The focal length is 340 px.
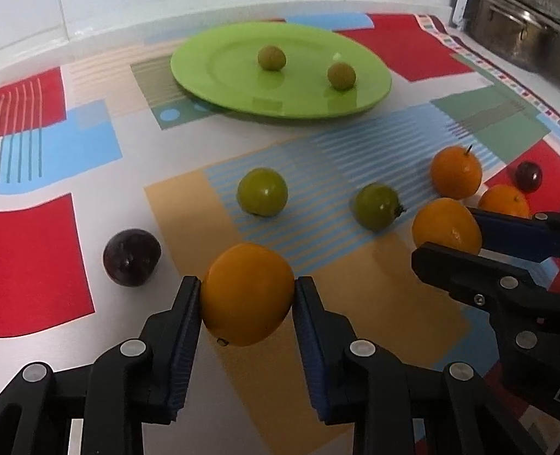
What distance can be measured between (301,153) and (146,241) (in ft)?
0.430

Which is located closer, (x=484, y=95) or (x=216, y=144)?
(x=216, y=144)

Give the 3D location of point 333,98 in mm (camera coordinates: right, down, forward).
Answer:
(49, -113, 279)

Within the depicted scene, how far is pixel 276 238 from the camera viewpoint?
7.53 inches

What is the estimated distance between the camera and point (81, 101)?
264 mm

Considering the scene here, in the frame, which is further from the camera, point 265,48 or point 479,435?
point 265,48

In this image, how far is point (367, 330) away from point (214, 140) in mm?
169

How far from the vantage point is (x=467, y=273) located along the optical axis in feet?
0.374

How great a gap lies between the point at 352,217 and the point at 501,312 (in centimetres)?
12.6

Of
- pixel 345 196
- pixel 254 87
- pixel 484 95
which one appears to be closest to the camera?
pixel 345 196

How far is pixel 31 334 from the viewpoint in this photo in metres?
0.134

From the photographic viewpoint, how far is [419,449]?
0.123 meters

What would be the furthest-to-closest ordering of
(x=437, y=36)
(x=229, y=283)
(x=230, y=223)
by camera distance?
(x=437, y=36) → (x=230, y=223) → (x=229, y=283)

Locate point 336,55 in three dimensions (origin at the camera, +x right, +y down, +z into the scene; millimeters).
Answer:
(66, -188, 335)

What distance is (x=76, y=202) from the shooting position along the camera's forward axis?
19.2cm

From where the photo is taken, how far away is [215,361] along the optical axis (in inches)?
5.73

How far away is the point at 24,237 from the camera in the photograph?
0.166m

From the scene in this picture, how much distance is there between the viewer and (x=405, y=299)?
0.572 ft

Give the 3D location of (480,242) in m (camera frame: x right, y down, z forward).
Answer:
(0.092, 0.008, 0.134)

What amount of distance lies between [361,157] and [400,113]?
0.088m

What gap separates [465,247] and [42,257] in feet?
0.730

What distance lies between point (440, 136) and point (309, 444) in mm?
268
